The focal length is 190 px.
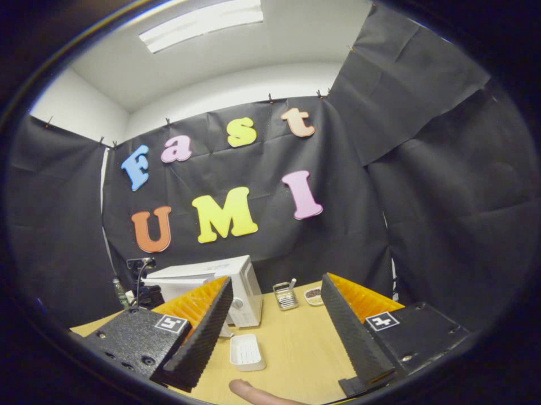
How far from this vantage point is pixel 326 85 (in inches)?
51.49

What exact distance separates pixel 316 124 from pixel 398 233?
0.96 m

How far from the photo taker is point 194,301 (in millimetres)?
96

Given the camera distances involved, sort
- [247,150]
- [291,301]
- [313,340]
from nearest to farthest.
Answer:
[313,340] → [291,301] → [247,150]

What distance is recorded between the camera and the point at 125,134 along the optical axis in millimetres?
1170

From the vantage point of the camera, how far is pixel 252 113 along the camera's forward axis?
1.19 metres

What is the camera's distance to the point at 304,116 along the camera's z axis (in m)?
1.16

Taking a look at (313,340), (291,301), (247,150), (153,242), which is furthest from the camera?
(247,150)

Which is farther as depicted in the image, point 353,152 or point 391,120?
point 353,152

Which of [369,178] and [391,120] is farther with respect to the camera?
[369,178]

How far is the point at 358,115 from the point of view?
896 mm

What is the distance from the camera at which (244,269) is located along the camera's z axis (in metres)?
0.57

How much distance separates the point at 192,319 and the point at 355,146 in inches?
48.73

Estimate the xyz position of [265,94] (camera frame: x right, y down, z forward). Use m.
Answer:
(-0.044, -1.046, 1.291)

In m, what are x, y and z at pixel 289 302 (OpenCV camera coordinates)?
(0.075, 0.446, 0.606)

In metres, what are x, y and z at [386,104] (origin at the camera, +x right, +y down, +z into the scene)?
(0.579, -0.558, 0.632)

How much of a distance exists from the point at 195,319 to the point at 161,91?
2339 mm

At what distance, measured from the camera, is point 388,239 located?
0.91 metres

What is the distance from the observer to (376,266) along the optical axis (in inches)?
35.22

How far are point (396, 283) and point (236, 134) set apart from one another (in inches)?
61.65

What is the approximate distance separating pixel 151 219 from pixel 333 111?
1491mm

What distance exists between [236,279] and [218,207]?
1.960ft

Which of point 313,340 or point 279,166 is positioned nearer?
point 313,340
